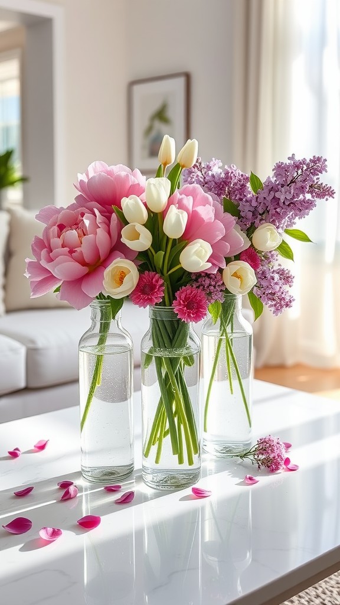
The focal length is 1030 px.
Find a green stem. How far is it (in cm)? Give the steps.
Pixel: (97, 366)
Opposite edges: (80, 432), (107, 309)
Size in the image = sqrt((107 - 80)^2 + (432 - 309)^2) = 126 px
Physical size ≈ 15.8 cm
Distance from the camera = focal length * physical size / size in the image = 1030 * 15.8 / 126 = 129.2 cm
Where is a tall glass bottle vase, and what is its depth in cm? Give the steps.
Pixel: (170, 401)
Opposite edges: (167, 306), (172, 488)
Size in the image = sqrt((172 - 167)^2 + (488 - 306)^2) = 182 px
Physical size ≈ 22.5 cm
Distance from the camera = focal length * physical size / size in the image = 1030 * 22.5 / 182 = 127.3 cm
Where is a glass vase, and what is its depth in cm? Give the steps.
Pixel: (105, 397)
Opposite edges: (104, 301), (107, 481)
Size in the image = sqrt((107 - 104)^2 + (481 - 301)^2) = 180 px
Physical size ≈ 22.8 cm
Distance from the camera = focal length * physical size / size in the image = 1030 * 22.8 / 180 = 130.5 cm
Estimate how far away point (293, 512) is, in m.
1.263
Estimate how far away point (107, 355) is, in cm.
129.4
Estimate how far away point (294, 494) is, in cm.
131.7
